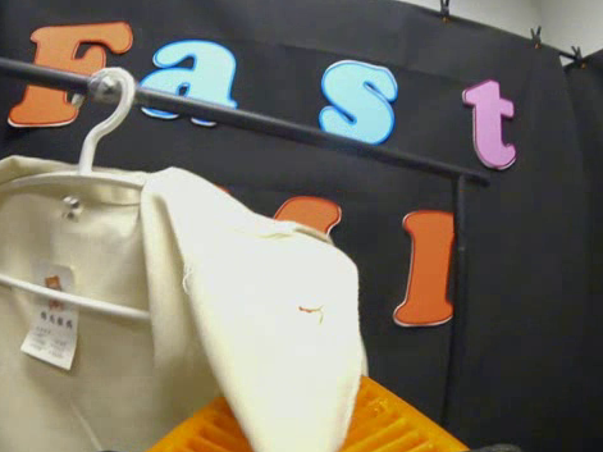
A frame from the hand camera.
distance camera to the rail at (245, 117) ... 351 millimeters
the rail at (245, 117) ↔ point (37, 91) distance ... 782 millimeters
which nearer point (492, 346) vs point (37, 91) ... Point (37, 91)
farther object (point (552, 360) | point (237, 118)) ... Point (552, 360)
